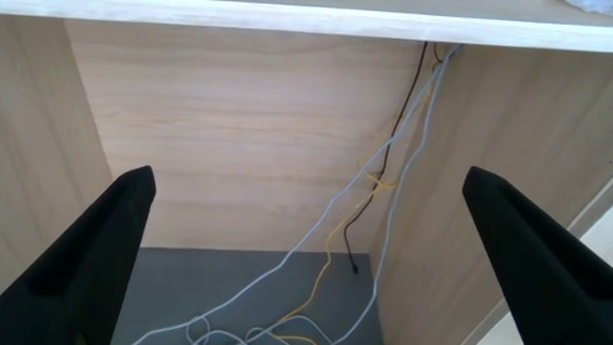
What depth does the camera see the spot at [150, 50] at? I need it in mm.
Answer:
807 mm
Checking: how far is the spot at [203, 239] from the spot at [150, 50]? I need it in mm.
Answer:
589 mm
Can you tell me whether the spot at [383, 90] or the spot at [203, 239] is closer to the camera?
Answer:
the spot at [383, 90]
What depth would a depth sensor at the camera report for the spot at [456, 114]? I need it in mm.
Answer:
785 mm
